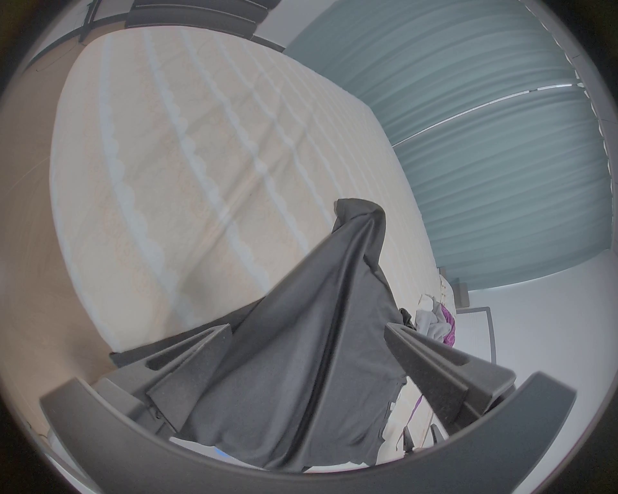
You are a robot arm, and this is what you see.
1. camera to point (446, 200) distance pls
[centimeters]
Somewhere near 118.6 centimeters.
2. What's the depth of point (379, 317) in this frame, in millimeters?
Depth: 314 millimeters.
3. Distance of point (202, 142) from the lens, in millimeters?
147 millimeters, roughly.
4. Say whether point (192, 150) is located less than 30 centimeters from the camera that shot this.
Yes.
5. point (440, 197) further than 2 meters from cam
No.
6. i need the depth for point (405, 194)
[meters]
0.812 meters from the camera.
